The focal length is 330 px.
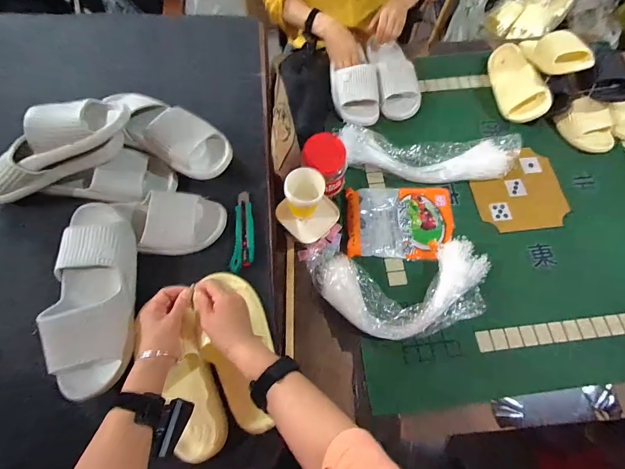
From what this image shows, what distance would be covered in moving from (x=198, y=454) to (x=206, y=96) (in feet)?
2.50

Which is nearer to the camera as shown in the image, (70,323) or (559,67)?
(70,323)

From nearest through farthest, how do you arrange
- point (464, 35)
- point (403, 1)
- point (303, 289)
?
point (303, 289)
point (403, 1)
point (464, 35)

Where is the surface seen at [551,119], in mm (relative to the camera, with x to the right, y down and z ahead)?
(613, -294, 854)

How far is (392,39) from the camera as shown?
881 mm

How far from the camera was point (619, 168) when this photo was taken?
2.714ft

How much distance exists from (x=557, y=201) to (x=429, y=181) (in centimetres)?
30.5

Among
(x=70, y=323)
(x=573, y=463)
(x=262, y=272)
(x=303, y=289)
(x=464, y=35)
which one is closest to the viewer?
(x=70, y=323)

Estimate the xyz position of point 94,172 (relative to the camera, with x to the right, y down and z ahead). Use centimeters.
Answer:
(-38.7, -10.9, 59.1)

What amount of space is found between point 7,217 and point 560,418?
1.20m

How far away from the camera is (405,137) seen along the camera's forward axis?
2.725 feet

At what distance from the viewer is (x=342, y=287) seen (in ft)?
2.10

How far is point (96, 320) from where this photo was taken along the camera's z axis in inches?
19.30

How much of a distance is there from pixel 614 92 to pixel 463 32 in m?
0.53

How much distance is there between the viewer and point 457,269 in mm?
669

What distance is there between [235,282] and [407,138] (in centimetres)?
55.9

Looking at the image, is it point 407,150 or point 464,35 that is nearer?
point 407,150

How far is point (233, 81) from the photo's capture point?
0.88 metres

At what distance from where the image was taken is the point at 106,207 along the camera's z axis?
0.57 metres

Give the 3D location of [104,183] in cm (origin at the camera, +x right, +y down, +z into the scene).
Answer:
(-37.2, -9.0, 59.5)

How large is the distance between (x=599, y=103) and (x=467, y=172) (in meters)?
0.38

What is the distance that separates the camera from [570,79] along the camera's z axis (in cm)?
82.3

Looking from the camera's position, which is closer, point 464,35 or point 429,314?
point 429,314
